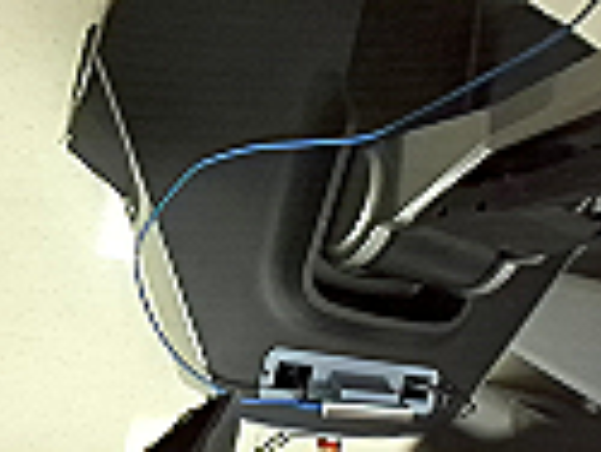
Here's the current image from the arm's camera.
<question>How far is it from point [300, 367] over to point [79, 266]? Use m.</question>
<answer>Roughly 0.43 m</answer>
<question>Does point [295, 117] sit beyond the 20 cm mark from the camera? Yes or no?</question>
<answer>Yes</answer>
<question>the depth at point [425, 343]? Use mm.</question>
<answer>Roughly 488 mm</answer>
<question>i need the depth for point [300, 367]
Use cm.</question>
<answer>Roughly 44 cm</answer>
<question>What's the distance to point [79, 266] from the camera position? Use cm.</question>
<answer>Roughly 68 cm</answer>
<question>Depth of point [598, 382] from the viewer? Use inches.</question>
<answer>Roughly 30 in</answer>
